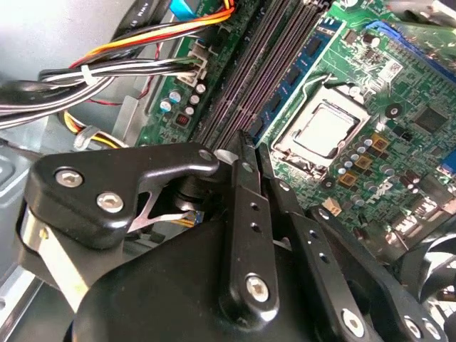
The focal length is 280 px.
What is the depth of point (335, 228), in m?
0.115
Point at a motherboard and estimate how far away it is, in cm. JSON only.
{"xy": [347, 96], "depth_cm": 19.6}
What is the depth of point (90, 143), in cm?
19.3
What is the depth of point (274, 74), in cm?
18.5
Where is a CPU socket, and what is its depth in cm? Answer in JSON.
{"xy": [325, 125], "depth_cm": 20.5}
